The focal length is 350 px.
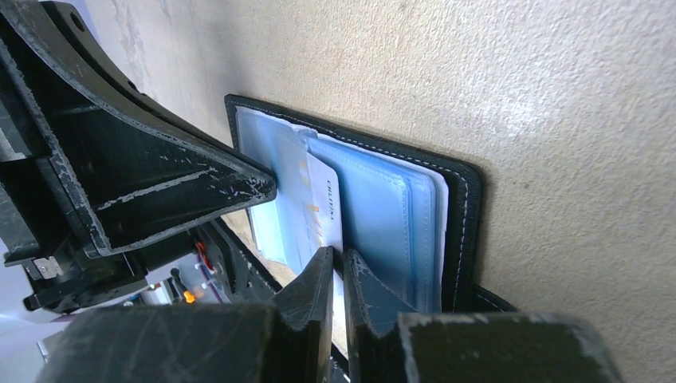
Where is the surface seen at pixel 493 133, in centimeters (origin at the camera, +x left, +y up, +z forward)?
(-3.7, 1.6, 8.6)

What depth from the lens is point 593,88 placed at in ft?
0.218

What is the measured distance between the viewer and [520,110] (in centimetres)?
7.9

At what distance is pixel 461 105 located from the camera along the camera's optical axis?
9.0cm

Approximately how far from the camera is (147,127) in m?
0.141

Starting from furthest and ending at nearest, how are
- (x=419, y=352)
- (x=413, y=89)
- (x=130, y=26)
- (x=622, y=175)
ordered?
(x=130, y=26) > (x=413, y=89) > (x=622, y=175) > (x=419, y=352)

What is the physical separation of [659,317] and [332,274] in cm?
8.1

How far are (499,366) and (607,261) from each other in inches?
2.58

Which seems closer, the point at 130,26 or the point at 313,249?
the point at 313,249

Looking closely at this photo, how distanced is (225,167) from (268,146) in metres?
0.023

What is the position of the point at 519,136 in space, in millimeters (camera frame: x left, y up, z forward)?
(-41, 14, 81)

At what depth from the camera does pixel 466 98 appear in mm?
88

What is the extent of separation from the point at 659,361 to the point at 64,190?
193mm

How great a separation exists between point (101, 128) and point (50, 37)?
0.035 meters

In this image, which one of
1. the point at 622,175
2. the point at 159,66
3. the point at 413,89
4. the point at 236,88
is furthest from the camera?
the point at 159,66

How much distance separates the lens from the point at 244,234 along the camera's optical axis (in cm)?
29.4

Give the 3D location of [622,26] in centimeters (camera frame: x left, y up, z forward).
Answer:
(-4.9, 3.0, 6.0)

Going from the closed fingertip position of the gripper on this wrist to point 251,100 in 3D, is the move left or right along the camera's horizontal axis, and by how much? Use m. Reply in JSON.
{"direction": "left", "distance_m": 0.046}

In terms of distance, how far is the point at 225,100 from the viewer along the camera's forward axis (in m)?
0.198

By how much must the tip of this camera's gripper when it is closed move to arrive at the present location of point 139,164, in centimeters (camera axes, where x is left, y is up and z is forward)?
(8.9, 4.0, 0.4)

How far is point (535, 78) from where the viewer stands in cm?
7.4

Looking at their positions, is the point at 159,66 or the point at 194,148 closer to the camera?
the point at 194,148

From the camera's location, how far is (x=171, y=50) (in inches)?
9.99

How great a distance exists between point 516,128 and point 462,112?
0.048 feet

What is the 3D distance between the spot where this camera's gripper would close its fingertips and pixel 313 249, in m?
0.024

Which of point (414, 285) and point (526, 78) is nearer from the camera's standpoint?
point (526, 78)

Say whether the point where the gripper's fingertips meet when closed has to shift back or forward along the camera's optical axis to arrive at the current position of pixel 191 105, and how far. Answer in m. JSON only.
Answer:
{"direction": "forward", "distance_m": 0.119}
